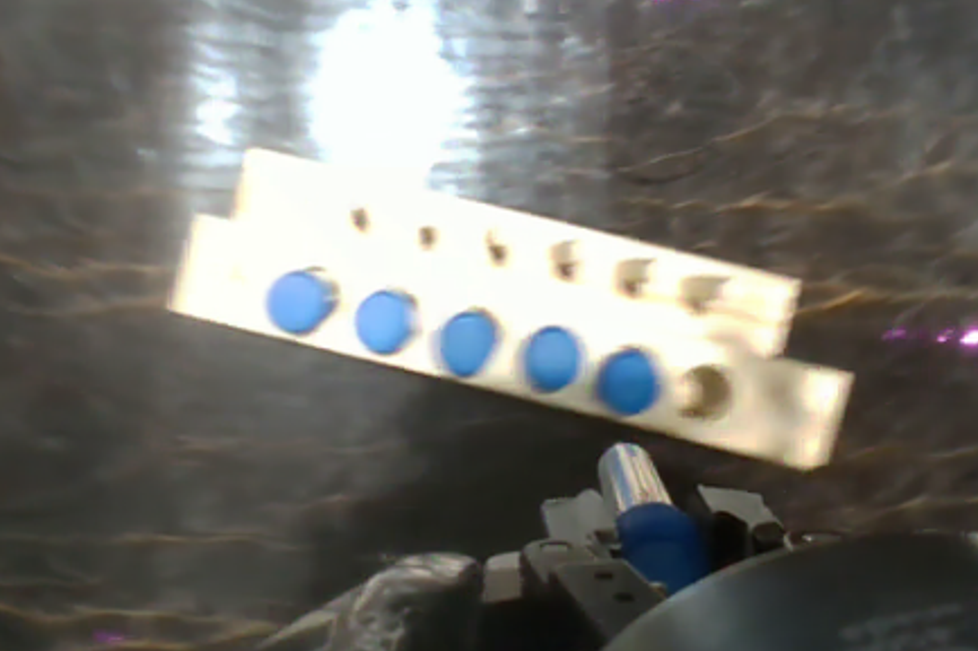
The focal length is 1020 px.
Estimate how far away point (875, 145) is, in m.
0.45
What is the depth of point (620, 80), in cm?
43.8
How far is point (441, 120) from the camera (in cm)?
43.5
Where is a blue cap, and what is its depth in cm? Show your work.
Pixel: (301, 294)
Edges: (275, 325), (321, 279)
Span in the image = √((321 - 275)² + (325 - 279)²) = 65 px
True span ≈ 2.1 cm
Distance = focal length · true span / span in the image = 1020 · 2.1 / 65 = 33.0 cm
